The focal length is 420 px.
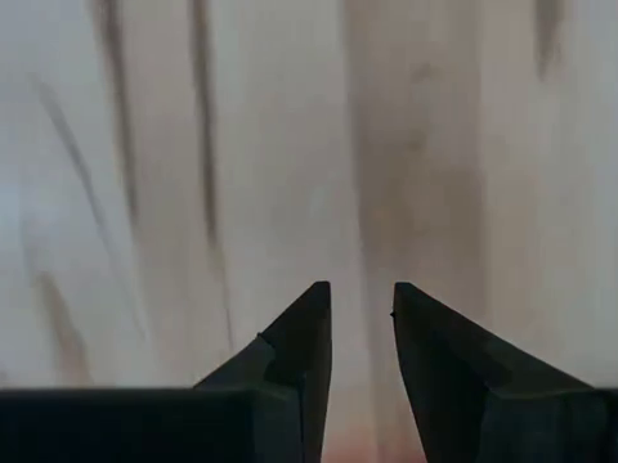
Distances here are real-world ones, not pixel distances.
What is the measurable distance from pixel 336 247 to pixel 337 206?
0.015m

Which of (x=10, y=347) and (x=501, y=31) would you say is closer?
(x=501, y=31)

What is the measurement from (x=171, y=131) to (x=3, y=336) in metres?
0.116

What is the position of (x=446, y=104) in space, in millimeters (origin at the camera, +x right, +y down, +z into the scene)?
(46, -42, 137)

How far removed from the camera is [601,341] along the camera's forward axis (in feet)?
0.473

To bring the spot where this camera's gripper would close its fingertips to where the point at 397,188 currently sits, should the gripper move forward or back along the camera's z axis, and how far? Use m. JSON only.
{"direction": "forward", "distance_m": 0.036}

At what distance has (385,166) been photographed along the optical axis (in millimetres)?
144

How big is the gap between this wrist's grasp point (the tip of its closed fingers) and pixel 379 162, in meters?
0.056

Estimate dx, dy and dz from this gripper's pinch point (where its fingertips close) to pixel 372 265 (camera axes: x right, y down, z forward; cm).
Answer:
(0.8, -0.6, 4.3)

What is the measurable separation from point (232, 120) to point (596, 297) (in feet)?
0.470

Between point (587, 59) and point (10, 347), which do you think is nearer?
point (587, 59)

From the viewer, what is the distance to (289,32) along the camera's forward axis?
0.461 ft

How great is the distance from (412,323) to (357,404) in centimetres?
9.0

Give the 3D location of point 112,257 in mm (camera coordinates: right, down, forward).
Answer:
(-76, 10, 165)

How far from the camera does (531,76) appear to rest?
132 mm

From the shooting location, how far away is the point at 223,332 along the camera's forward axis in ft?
0.540

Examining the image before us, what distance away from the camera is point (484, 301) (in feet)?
0.484

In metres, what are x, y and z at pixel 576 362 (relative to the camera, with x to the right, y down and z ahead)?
(0.098, 0.048, 0.147)

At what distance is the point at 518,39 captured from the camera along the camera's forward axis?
0.131 m

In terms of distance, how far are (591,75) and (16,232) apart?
21.7 centimetres

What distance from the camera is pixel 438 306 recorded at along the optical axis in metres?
0.087

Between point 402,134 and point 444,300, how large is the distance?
0.202ft

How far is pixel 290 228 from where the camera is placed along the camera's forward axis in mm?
153

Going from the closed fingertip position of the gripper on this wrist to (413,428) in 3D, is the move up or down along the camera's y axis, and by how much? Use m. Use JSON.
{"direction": "down", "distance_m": 0.059}
